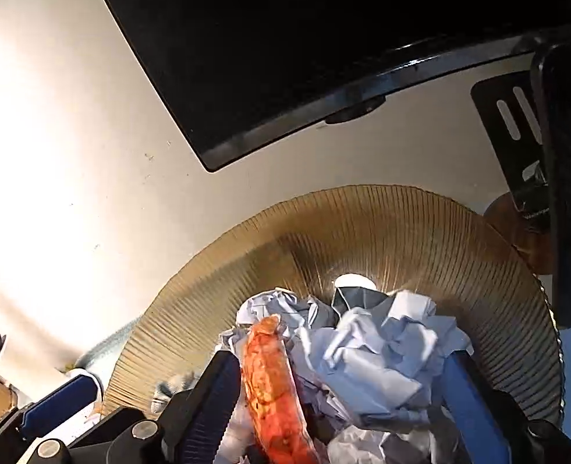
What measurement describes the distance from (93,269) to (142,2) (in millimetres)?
272

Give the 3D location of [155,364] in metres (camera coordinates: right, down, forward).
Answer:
(-0.101, 0.096, 0.245)

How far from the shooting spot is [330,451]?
13.7 cm

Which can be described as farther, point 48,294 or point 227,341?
point 48,294

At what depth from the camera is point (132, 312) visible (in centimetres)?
34.2

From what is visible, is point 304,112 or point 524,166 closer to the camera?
point 304,112

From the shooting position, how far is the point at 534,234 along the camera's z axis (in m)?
0.211

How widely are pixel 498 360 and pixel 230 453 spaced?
0.464 feet

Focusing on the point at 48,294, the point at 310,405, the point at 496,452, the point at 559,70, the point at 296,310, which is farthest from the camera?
the point at 48,294

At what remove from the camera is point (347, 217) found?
0.243 metres

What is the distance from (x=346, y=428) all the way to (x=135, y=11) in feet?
0.623

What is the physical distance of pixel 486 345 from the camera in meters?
0.144

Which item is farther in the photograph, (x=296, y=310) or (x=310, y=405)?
(x=296, y=310)

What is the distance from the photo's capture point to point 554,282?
0.148 m

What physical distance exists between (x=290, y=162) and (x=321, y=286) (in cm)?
9.4

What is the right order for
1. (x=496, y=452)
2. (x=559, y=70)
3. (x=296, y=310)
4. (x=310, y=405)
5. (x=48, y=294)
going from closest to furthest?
(x=496, y=452)
(x=559, y=70)
(x=310, y=405)
(x=296, y=310)
(x=48, y=294)

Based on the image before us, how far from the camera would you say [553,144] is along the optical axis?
0.369 ft

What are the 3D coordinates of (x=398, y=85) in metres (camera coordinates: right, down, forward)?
(0.039, -0.054, 0.117)

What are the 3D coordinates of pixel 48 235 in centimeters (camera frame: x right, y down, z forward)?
(-22.5, -0.2, 28.5)

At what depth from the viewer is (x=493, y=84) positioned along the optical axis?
0.621 ft

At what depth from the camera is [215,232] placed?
28.9 centimetres

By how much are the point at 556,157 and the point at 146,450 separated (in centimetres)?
17.2

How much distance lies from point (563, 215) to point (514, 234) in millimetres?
105
